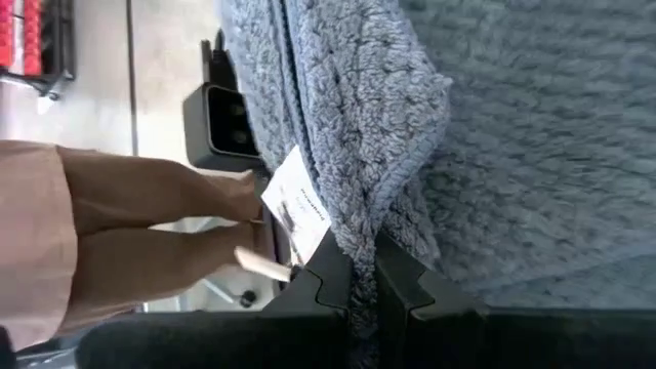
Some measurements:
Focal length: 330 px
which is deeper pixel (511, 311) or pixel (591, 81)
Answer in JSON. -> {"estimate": "pixel (591, 81)"}
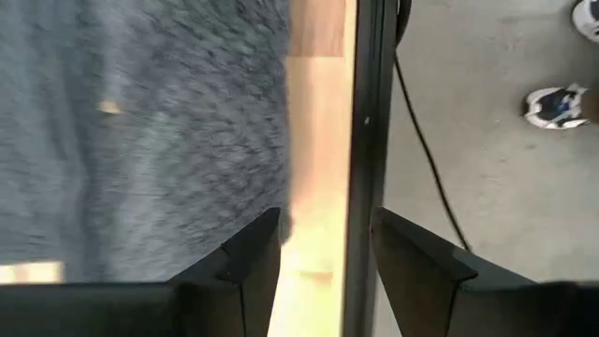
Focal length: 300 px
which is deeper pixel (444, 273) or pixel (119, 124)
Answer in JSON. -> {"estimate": "pixel (119, 124)"}
